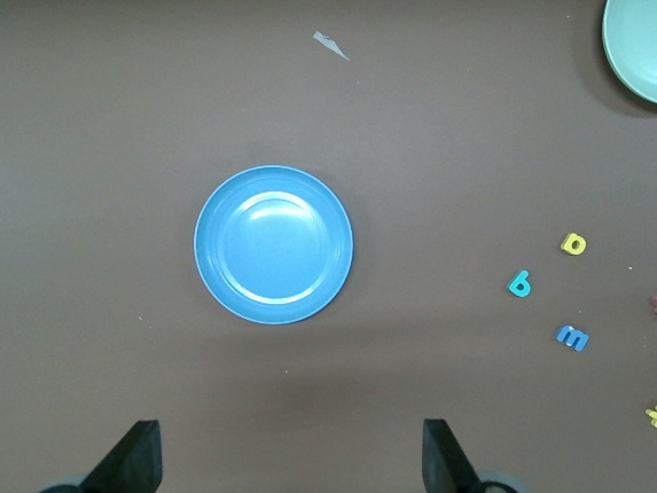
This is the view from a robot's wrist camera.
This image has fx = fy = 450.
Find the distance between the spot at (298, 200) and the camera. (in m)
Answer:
The spot at (298, 200) sits about 0.564 m away.
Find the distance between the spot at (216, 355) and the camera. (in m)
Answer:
The spot at (216, 355) sits about 0.581 m away.
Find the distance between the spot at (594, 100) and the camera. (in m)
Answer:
The spot at (594, 100) sits about 0.563 m away.
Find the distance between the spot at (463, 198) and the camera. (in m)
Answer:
The spot at (463, 198) sits about 0.570 m away.
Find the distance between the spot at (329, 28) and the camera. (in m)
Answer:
The spot at (329, 28) sits about 0.562 m away.
